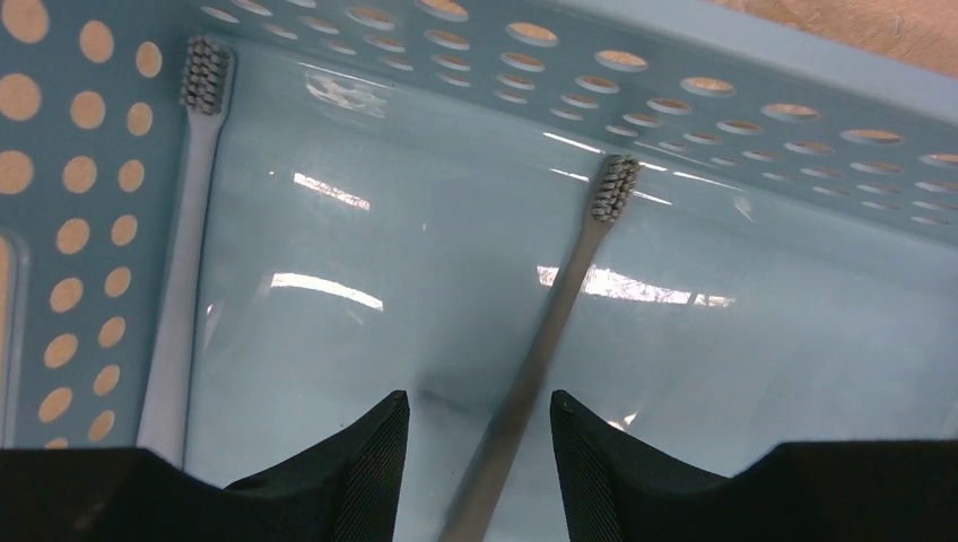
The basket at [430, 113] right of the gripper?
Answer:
no
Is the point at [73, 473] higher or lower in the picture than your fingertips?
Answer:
lower
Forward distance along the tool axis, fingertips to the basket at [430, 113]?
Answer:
2.2 inches
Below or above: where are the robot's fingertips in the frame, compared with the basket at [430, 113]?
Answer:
below
